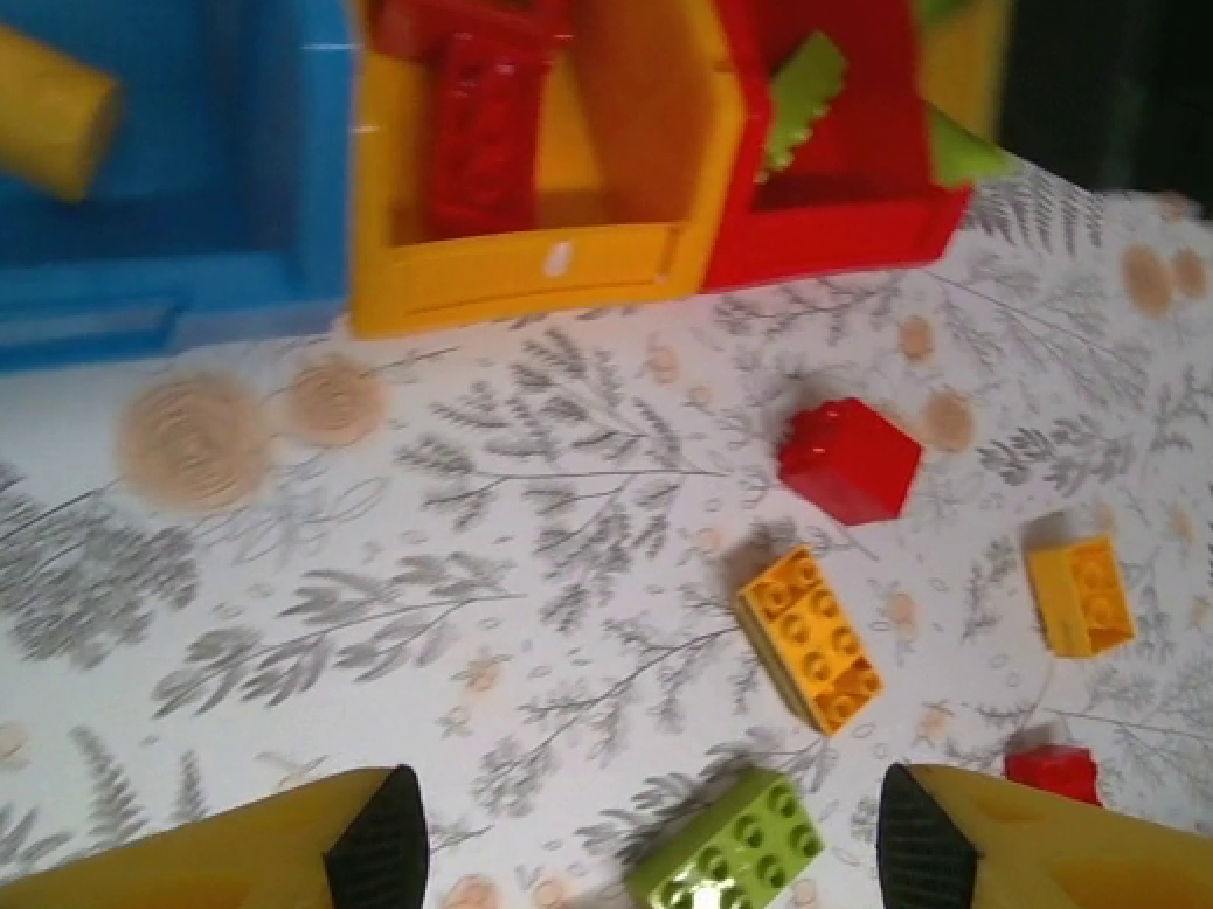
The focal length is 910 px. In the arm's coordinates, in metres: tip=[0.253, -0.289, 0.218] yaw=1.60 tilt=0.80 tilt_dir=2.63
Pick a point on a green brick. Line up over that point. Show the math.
Green brick: at (725, 858)
Going straight down, the gripper lands at: (329, 724)
Gap right in the image ≈ 0.122 m
Gap up in the image ≈ -0.046 m
Image right, in the arm's axes = (cos(yaw), sin(yaw)) = (cos(1.60), sin(1.60)) = (-0.029, 1.000)
Image up, in the arm's axes = (-sin(yaw), cos(yaw)) = (-1.000, -0.029)
Move = gap right × image right + gap up × image up = 0.122 × (-0.029, 1.000) + (-0.046) × (-1.000, -0.029) = (0.042, 0.123) m
New position = tip + move = (0.253, -0.289) + (0.042, 0.123) = (0.295, -0.166) m
Length of the move = √(0.042² + 0.123²) = 0.130 m
Lined up before moving (within 0.02 m)? 0.130 ≥ 0.02, so no
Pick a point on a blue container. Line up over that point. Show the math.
Blue container: at (113, 241)
Going straight down, the gripper lands at: (329, 724)
Gap right in the image ≈ -0.069 m
Gap up in the image ≈ 0.138 m
Image right, in the arm's axes = (cos(yaw), sin(yaw)) = (cos(1.60), sin(1.60)) = (-0.029, 1.000)
Image up, in the arm's axes = (-sin(yaw), cos(yaw)) = (-1.000, -0.029)
Move = gap right × image right + gap up × image up = -0.069 × (-0.029, 1.000) + 0.138 × (-1.000, -0.029) = (-0.136, -0.073) m
New position = tip + move = (0.253, -0.289) + (-0.136, -0.073) = (0.117, -0.362) m
Length of the move = √((-0.136)² + (-0.073)²) = 0.154 m
Lined up before moving (within 0.02 m)? 0.154 ≥ 0.02, so no
